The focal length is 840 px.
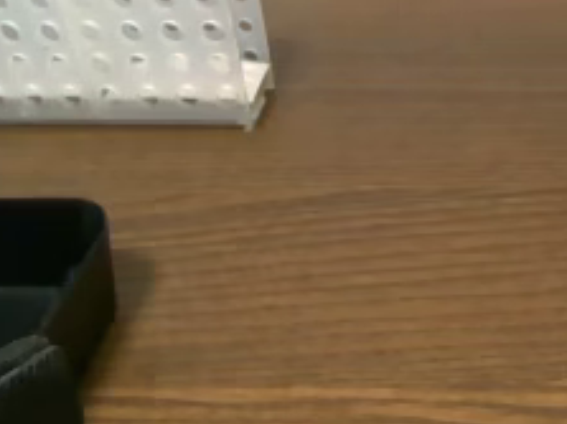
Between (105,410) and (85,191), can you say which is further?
(85,191)

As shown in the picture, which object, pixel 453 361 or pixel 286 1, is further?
pixel 286 1

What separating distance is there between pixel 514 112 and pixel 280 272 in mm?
167

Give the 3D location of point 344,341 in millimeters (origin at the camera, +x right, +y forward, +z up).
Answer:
(25, 338, -51)

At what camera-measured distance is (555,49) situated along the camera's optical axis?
49.8 cm

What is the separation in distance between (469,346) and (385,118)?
17.6 centimetres

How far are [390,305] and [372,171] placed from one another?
9.7cm

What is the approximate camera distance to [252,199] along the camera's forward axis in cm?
42.2

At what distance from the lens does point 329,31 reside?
0.56 m

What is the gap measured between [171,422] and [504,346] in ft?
0.41

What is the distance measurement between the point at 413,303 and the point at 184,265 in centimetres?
10.7

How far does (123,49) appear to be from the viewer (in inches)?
18.66

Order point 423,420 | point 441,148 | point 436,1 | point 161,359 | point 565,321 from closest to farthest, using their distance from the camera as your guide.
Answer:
point 423,420, point 565,321, point 161,359, point 441,148, point 436,1

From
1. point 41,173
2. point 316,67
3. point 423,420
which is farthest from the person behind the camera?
point 316,67

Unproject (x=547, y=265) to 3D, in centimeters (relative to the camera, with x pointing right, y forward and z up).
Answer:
(11.4, 34.9, -2.4)

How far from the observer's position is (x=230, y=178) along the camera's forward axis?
439mm

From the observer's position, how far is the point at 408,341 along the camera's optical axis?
0.33 meters

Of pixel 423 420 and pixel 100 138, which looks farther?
pixel 100 138

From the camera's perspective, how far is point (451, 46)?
0.52 metres

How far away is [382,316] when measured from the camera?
0.34m

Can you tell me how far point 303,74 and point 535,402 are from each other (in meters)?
0.28

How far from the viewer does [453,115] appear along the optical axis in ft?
1.49

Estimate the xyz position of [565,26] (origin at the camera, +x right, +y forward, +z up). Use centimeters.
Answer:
(18.3, 51.8, 12.1)
